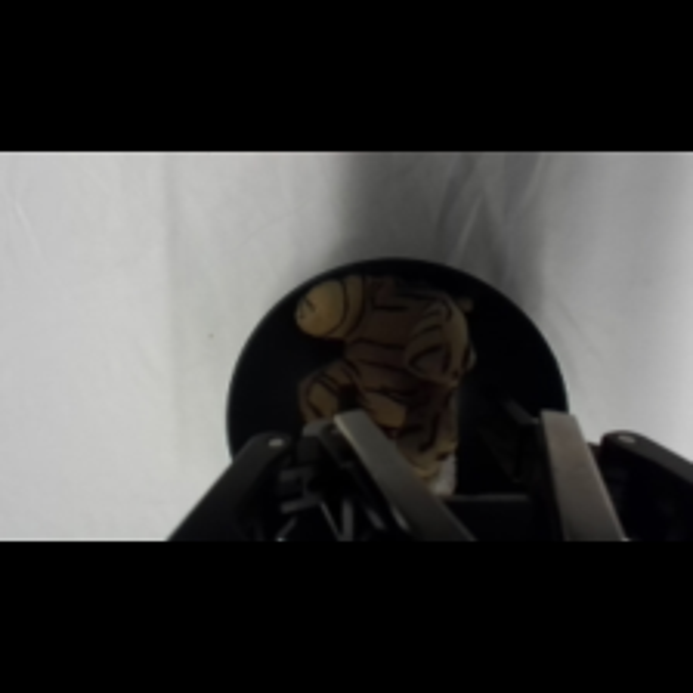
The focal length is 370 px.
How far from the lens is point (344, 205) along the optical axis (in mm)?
235

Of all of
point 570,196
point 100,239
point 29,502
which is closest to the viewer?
point 570,196

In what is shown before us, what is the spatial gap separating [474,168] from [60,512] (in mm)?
374

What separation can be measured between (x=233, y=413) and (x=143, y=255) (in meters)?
0.13

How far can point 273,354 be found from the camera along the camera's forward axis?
19.7 centimetres

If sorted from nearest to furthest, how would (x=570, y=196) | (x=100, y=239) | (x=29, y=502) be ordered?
(x=570, y=196)
(x=100, y=239)
(x=29, y=502)

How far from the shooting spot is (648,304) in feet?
0.76

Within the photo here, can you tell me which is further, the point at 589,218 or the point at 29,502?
the point at 29,502

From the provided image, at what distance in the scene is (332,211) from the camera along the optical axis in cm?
23.6

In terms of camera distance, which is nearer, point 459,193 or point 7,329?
point 459,193

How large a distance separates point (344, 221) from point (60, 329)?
0.21 m

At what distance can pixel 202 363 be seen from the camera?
0.25m

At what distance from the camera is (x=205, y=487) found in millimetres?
266

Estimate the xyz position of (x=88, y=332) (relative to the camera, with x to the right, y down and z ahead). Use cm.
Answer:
(-17.8, -1.3, 25.7)

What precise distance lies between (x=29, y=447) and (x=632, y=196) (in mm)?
435

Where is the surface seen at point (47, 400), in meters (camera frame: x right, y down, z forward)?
(-0.213, 0.035, 0.266)

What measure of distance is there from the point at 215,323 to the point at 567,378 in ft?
0.76

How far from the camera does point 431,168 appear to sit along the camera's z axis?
228 mm

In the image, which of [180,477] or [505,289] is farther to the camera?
[180,477]

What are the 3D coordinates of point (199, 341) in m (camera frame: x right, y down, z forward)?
(-0.100, -0.006, 0.252)

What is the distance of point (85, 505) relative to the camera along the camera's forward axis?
275 millimetres

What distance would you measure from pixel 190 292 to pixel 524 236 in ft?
0.71

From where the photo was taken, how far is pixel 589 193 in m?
0.22
